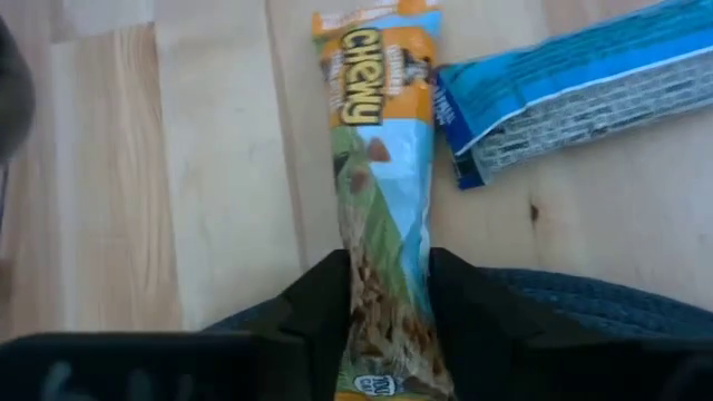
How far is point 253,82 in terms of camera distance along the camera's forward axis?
0.127 meters

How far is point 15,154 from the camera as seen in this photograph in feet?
0.441

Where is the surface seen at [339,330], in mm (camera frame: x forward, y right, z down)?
(83, -5, 29)

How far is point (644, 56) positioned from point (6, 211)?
21.6cm

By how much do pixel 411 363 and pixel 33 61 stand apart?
0.573 feet

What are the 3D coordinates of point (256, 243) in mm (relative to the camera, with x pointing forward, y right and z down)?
(122, -35, 13)

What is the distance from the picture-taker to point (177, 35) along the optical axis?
0.432 feet

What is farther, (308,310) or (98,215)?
(98,215)

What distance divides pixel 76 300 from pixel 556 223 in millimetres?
167

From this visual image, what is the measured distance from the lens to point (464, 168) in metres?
0.110

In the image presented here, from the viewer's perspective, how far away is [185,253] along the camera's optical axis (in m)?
0.124

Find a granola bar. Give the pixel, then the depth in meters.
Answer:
(373, 145), 0.099 meters

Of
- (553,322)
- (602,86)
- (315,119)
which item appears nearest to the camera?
(553,322)

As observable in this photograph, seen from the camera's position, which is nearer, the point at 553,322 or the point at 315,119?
the point at 553,322

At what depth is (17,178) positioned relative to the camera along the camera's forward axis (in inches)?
5.25

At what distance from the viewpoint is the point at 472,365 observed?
0.075m

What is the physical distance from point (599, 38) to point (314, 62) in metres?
0.087

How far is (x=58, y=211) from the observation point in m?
0.130
